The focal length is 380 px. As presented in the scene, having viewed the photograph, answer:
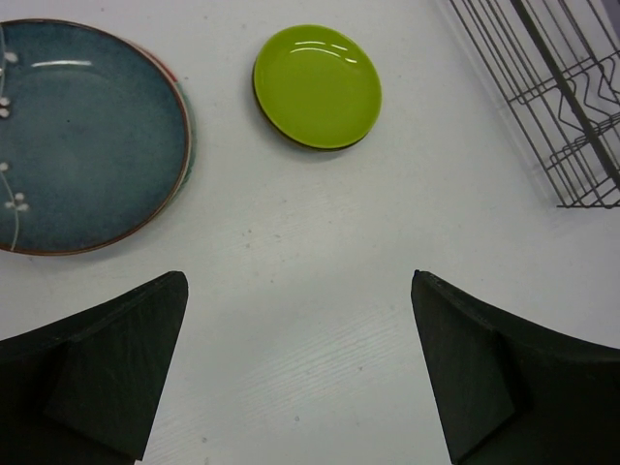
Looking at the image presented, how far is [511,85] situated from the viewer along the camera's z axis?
1.793ft

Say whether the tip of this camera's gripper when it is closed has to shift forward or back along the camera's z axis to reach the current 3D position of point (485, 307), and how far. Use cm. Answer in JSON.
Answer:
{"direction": "back", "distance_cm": 4.7}

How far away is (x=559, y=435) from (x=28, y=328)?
401 millimetres

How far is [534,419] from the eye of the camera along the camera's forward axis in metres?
0.068

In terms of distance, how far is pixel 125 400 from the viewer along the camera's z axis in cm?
10.1

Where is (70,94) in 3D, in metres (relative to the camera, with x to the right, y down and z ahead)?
(-0.226, -0.133, 0.349)

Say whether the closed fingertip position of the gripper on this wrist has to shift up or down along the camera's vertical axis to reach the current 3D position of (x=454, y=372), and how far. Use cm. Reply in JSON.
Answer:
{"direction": "down", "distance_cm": 2.2}

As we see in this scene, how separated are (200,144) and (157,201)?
9.0cm

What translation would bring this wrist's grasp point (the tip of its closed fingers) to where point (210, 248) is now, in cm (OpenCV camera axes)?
(-9.9, -0.5, 24.1)

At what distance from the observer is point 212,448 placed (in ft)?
1.184

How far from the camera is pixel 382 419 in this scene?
415 millimetres

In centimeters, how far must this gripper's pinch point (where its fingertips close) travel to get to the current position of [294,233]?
27.1

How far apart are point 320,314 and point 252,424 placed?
12.9 centimetres

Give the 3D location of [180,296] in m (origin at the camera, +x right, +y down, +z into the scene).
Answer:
(-0.050, 0.023, 0.144)

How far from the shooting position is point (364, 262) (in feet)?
1.438

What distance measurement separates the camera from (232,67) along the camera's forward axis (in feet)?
1.407

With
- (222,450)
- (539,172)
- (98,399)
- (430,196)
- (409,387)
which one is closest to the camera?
(98,399)

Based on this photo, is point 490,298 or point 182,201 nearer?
point 182,201

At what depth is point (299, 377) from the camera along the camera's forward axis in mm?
396

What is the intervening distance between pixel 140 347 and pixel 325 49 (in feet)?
1.397

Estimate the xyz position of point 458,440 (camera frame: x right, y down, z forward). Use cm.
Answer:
(4.0, 5.6, 10.3)

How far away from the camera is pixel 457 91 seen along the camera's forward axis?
52.1cm

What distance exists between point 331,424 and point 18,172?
0.382 metres

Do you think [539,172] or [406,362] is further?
[539,172]

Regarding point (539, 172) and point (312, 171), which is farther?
point (539, 172)

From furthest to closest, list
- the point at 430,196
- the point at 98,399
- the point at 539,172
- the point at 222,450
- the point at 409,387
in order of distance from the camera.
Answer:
the point at 539,172 > the point at 430,196 > the point at 409,387 > the point at 222,450 > the point at 98,399

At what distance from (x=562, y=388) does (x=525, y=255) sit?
514mm
